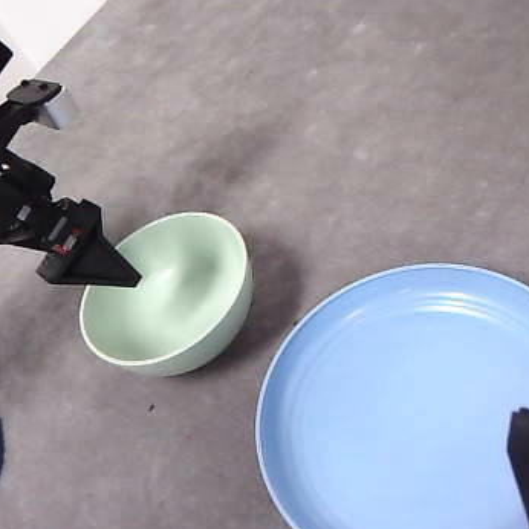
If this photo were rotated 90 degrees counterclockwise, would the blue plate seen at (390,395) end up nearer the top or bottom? top
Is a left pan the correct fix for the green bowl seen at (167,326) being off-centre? yes
